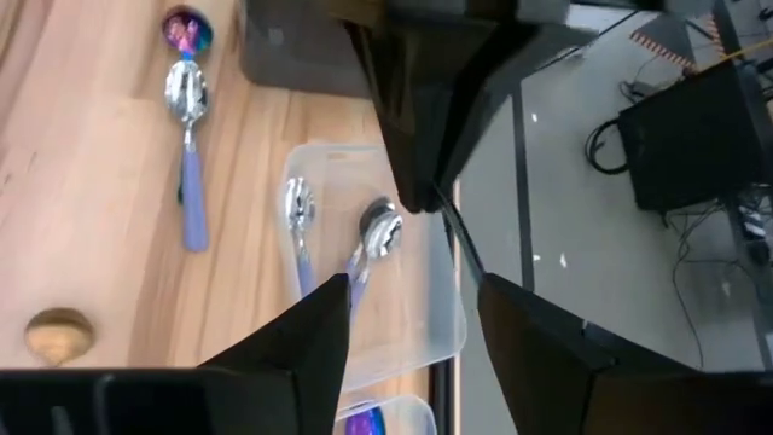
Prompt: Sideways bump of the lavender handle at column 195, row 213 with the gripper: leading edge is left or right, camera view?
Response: left

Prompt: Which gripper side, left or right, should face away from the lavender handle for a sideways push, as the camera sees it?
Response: right

